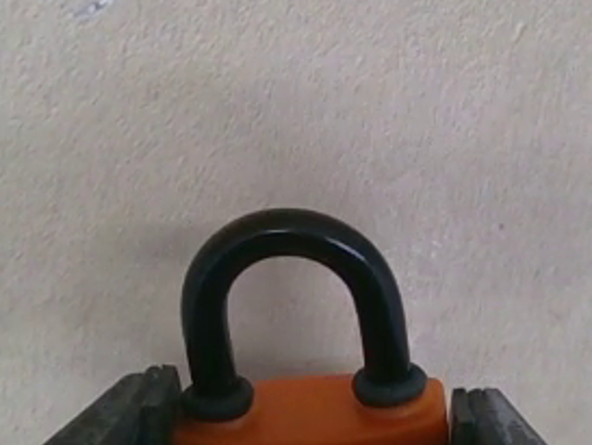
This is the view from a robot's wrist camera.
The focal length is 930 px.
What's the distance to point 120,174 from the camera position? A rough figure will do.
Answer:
The camera is 164 mm from point 120,174.
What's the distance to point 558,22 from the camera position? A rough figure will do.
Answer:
The camera is 171 mm from point 558,22.
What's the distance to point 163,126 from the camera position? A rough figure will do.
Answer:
The camera is 163 mm from point 163,126.
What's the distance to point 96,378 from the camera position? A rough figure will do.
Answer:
The camera is 175 mm from point 96,378.
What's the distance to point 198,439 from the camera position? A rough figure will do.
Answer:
The camera is 135 mm from point 198,439.
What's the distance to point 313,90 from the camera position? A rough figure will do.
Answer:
The camera is 166 mm from point 313,90.
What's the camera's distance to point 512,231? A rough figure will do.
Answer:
Estimated at 184 mm.
